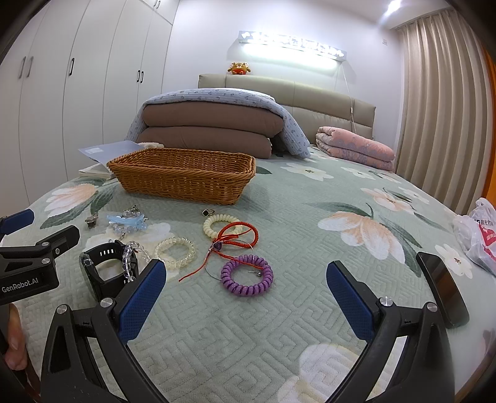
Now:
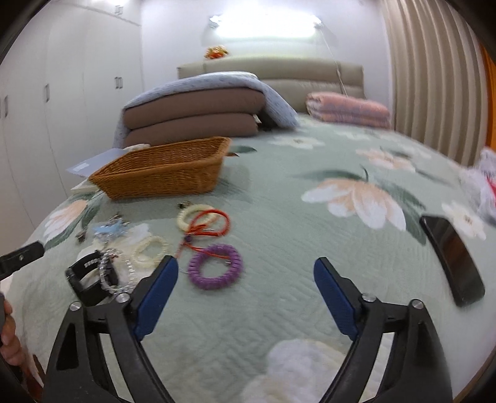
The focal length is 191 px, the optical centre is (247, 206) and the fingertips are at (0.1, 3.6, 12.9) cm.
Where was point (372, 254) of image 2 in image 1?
[378, 280]
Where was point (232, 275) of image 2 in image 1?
[266, 284]
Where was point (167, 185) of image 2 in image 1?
[192, 190]
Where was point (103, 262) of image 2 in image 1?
[127, 255]
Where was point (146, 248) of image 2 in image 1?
[169, 249]
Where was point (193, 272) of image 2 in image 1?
[228, 278]
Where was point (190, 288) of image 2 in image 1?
[223, 294]
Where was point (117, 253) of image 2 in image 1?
[139, 248]
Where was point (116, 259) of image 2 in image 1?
[136, 254]
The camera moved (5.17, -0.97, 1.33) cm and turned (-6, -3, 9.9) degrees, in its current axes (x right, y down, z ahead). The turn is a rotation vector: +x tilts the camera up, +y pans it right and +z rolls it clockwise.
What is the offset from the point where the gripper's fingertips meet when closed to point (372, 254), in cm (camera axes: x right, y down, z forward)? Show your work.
Same point in image 1: (378, 280)
Lens distortion: too large to triangulate
Depth by eye ≈ 17.3 cm
Right of the camera ≈ 13.9 cm
Down from the camera ≈ 5.3 cm
From the fingertips = (right, down, depth) - fingertips = (13.9, 5.3, 17.3) - (0.1, 3.6, 12.9) = (13.8, 1.7, 4.4) cm
Between the fingers? no
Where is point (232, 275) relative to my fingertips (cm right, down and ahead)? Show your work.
Same point in image 1: (266, 284)
Lens distortion: small
With the camera's turn undone = (266, 284) rotated by (6, 3, -9.9) degrees = (286, 257)
Parallax in x = 286 - 232 = 54 px
Pixels from centre = 286 - 247 = 39 px
Depth = (focal length · move right - pixels from centre · move ahead) / parallax = (191 · 5.17 - 39 · 1.33) / 54 = (987.47 - 51.87) / 54 = 935.6 / 54 = 17.3 cm
Right of the camera ≈ -1.4 cm
Down from the camera ≈ 6.5 cm
From the fingertips = (right, down, depth) - fingertips = (-1.4, 6.5, 17.3) - (0.1, 3.6, 12.9) = (-1.5, 2.9, 4.4) cm
Between the fingers? no
